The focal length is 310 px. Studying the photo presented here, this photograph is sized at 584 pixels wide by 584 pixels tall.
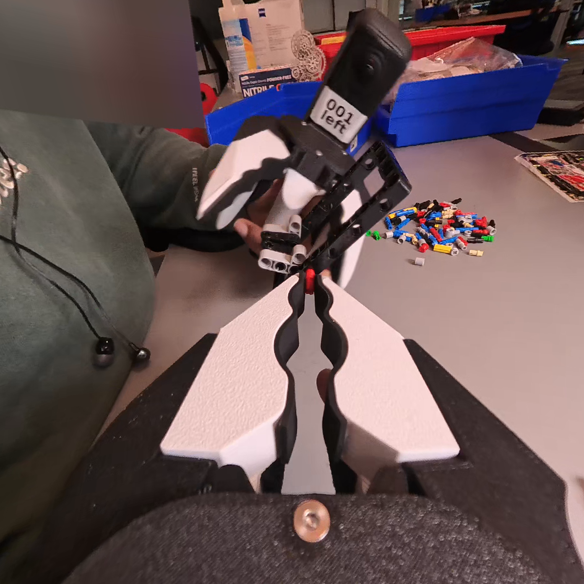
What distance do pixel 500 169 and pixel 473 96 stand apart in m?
0.17

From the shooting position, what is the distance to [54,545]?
51mm

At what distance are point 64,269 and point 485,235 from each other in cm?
38.4

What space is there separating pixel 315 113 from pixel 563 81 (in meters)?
4.75

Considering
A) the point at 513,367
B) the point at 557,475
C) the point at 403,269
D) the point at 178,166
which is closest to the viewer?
the point at 557,475

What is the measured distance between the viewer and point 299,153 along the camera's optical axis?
231mm

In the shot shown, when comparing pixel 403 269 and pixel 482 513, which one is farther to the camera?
pixel 403 269

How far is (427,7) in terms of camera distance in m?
3.12

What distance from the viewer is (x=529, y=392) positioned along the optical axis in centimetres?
18.6

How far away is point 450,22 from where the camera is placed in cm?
266.9

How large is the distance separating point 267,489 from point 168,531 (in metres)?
0.14

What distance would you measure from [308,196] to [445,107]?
47.3cm

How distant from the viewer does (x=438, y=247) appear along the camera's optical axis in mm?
313

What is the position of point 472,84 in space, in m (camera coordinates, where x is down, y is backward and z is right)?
(-0.347, -0.511, 0.307)

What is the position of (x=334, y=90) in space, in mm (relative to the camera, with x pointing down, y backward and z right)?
(-151, -237, 34)

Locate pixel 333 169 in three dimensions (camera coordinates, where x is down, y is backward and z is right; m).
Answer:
(-0.092, -0.236, 0.033)

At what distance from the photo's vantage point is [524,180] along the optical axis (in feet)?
1.35

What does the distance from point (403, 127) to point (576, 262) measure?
0.40 m

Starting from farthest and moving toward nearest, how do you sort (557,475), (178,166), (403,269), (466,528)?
(178,166)
(403,269)
(557,475)
(466,528)

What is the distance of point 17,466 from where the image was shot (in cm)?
18.6

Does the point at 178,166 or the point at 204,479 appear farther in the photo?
the point at 178,166

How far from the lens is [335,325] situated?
0.10m

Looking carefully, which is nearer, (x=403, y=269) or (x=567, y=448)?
(x=567, y=448)
